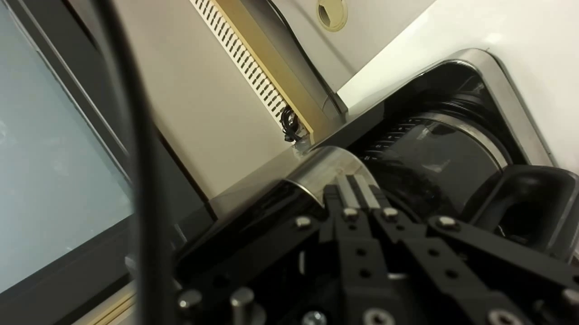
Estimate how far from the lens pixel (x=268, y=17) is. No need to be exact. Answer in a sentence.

In camera coordinates, pixel (x=268, y=17) has a depth of 65 centimeters.

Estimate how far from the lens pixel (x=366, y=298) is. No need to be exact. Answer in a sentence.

In camera coordinates, pixel (x=366, y=298) has a depth of 8 centimeters.

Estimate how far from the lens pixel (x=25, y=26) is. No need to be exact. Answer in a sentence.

In camera coordinates, pixel (x=25, y=26) has a depth of 52 centimeters.

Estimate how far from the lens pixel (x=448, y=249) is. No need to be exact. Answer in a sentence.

In camera coordinates, pixel (x=448, y=249) has a depth of 10 centimeters.

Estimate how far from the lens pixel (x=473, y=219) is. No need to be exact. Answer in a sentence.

In camera coordinates, pixel (x=473, y=219) has a depth of 28 centimeters.

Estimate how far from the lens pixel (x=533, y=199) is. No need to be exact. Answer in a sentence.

In camera coordinates, pixel (x=533, y=199) has a depth of 29 centimeters.

